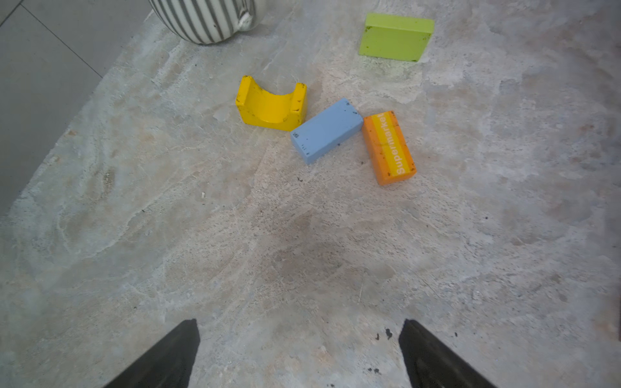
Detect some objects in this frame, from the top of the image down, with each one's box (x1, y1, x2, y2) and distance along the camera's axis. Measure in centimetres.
green block: [359, 13, 434, 61], 20.4 cm
yellow curved block: [236, 76, 307, 131], 19.9 cm
blue block: [291, 98, 364, 164], 19.1 cm
orange block: [362, 111, 417, 185], 18.2 cm

